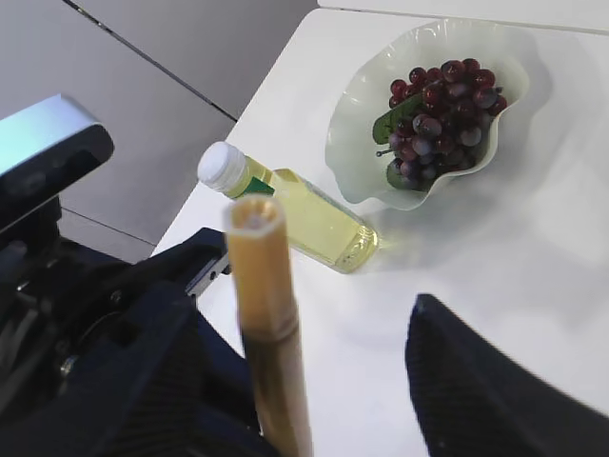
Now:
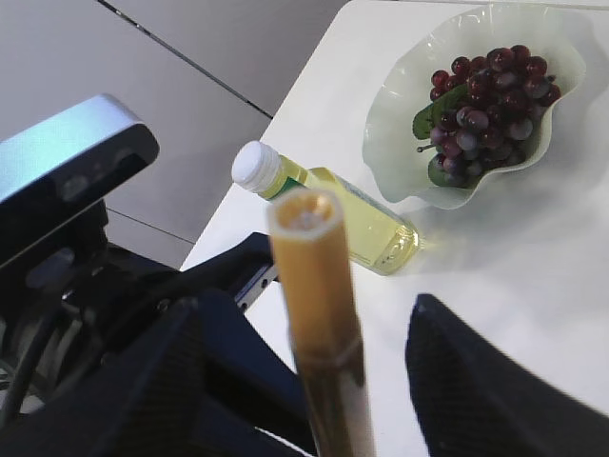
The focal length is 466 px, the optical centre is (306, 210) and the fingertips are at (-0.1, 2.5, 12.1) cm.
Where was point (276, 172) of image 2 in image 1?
[241, 172]
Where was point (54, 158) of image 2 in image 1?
[16, 155]
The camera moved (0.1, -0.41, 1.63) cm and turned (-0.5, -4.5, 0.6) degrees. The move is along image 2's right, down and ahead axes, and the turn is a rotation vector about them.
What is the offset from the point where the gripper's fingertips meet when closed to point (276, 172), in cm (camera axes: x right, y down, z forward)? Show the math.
In image 1: (241, 172)
Lens distortion: small
With the camera's turn undone = (241, 172) rotated by (0.5, 4.5, -0.6) degrees = (278, 169)
Parallax in y = 169 - 172 = -3 px, too small to triangulate
Depth ~ 37.9 cm
Right of the camera = (x - centre x) * depth / focal length = (276 - 306) * 37.9 / 466 = -2.4 cm
Down from the camera = (y - centre y) * depth / focal length = (172 - 210) * 37.9 / 466 = -3.1 cm
From the fingertips = (right, down, depth) - fingertips = (-2.4, -3.1, 37.9) - (-0.1, 2.5, 12.1) = (-2.3, -5.6, 25.8) cm
Would closing now pinch that exact spot? no
